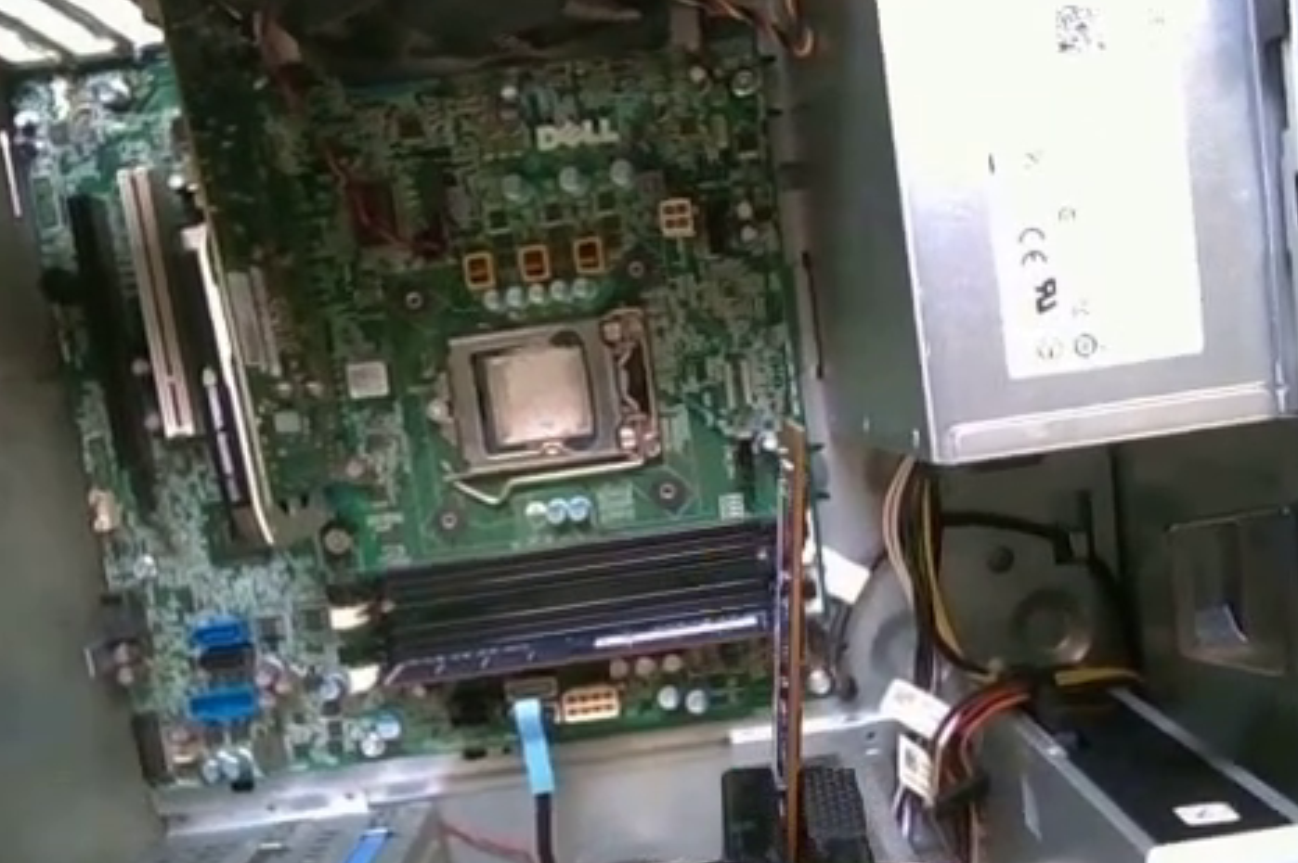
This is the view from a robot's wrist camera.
- What gripper opening do I need for the processor socket (mm)? Answer in JSON.
- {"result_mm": 48}
- Between the motherboard at (430, 352) and the processor socket at (547, 399), what's the distance (mm)? Answer in JSON.
- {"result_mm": 43}
- The motherboard is how far from the camera (mm)? Answer in JSON.
- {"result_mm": 371}
- Length of the processor socket (longest side) (mm)? Answer in JSON.
- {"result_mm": 68}
